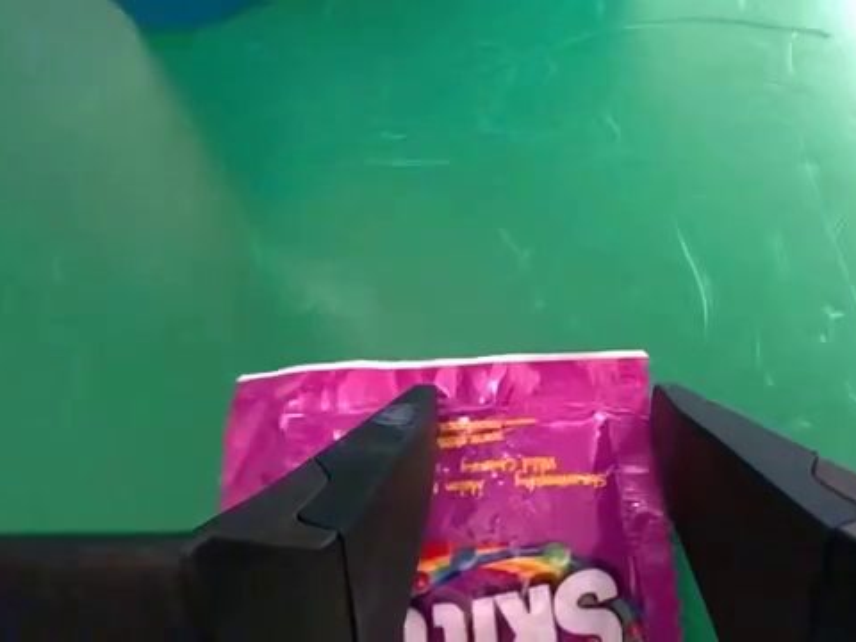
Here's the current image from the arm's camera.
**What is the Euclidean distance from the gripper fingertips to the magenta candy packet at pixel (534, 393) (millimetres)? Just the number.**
6

